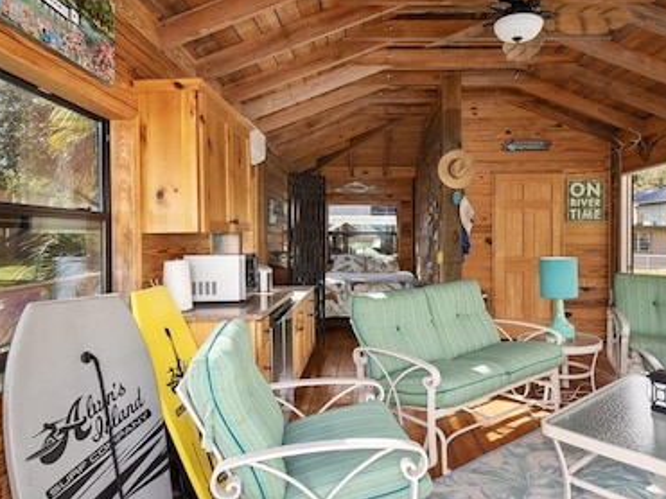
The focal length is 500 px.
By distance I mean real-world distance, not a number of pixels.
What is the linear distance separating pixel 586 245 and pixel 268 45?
4.49 m

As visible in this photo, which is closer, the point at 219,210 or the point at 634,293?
the point at 219,210

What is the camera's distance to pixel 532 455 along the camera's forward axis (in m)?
2.85

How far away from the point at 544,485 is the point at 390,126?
6206 mm

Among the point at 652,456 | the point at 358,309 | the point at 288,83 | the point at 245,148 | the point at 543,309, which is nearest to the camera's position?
the point at 652,456

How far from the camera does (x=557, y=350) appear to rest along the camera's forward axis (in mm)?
3296

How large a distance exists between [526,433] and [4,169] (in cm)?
316

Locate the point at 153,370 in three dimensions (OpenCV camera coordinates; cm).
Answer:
(-74, 51, 214)

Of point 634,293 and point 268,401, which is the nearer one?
point 268,401

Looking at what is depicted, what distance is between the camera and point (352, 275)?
26.3 feet

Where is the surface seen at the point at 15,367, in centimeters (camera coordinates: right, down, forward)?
(-88, 33, 145)

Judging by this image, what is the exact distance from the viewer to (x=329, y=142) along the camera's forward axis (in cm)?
787

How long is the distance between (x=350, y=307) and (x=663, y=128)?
13.5ft

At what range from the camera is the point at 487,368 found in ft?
9.59

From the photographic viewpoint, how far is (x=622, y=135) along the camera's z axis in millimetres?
5637

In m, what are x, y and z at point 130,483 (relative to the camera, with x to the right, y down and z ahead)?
(-0.72, 0.84, 1.84)

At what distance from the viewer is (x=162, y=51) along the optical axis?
300 cm

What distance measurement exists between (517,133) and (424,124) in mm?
1876

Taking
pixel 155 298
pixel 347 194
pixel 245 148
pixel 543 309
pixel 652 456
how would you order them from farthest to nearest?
pixel 347 194, pixel 543 309, pixel 245 148, pixel 155 298, pixel 652 456

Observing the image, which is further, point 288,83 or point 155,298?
point 288,83

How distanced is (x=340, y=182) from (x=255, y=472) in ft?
23.3

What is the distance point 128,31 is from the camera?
8.61 feet

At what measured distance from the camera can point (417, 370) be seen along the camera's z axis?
2934 millimetres
